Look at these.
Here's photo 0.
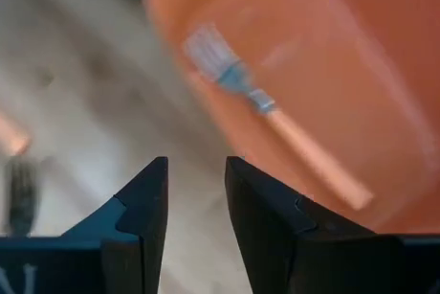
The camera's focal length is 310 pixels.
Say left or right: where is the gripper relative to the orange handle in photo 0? left
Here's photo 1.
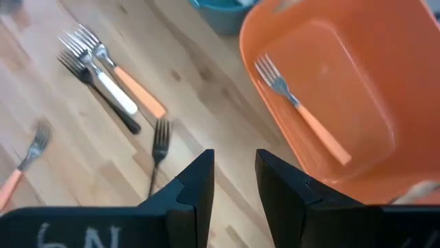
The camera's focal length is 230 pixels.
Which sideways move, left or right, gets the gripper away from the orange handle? right
